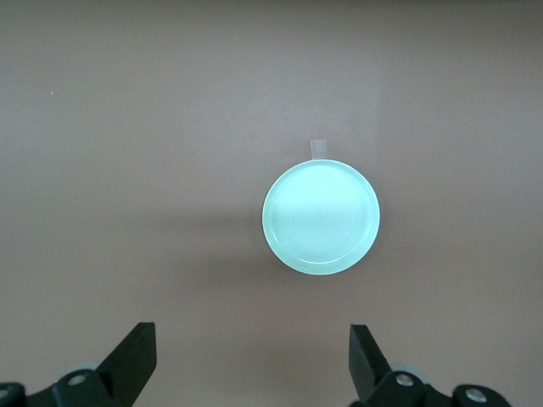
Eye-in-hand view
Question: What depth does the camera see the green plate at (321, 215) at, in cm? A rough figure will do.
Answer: 53 centimetres

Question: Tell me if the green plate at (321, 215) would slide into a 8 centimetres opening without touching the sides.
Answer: No

